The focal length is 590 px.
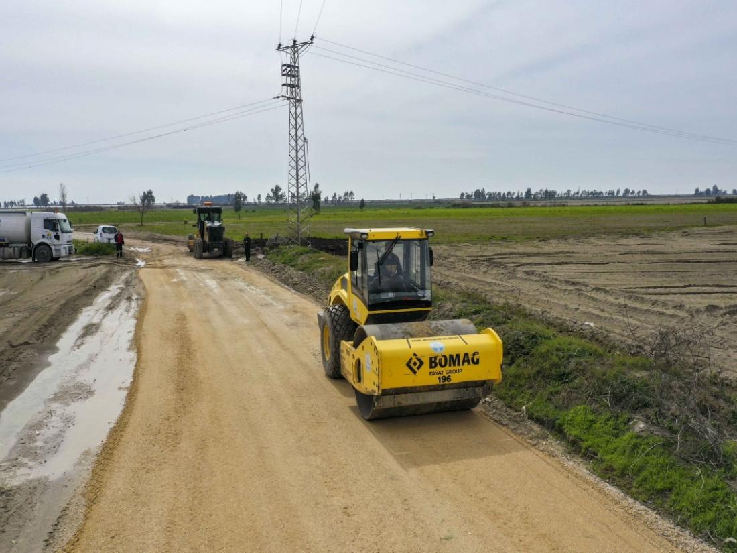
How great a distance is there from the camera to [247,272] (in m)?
28.7

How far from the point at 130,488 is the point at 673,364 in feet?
27.1

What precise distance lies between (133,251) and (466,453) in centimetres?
3873

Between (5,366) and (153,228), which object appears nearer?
(5,366)

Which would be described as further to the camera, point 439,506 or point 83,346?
point 83,346

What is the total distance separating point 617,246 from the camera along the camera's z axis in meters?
35.1

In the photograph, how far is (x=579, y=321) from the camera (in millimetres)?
15321

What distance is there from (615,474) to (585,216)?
7002 centimetres

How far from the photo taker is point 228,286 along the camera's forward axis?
78.7 feet

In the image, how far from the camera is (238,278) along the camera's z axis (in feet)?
87.0

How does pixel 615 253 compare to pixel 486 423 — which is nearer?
pixel 486 423

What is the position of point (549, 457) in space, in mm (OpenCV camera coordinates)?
(2429, 2433, 7930)

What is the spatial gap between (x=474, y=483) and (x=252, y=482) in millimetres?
2698

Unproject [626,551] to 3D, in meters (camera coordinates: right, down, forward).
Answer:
(2.54, 2.71, 5.79)

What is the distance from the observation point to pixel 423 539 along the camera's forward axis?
603 centimetres

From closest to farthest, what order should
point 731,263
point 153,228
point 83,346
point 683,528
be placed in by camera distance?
point 683,528, point 83,346, point 731,263, point 153,228

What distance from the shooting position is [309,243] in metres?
34.0

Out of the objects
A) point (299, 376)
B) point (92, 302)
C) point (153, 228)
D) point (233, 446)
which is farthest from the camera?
point (153, 228)

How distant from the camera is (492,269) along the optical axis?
2634 centimetres

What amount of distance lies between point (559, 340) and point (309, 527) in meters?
6.48

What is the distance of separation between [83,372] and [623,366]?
10490 mm

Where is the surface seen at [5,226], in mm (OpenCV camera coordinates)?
(-20727, -2828, 33989)

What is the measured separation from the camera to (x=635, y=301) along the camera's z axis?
18.1 m
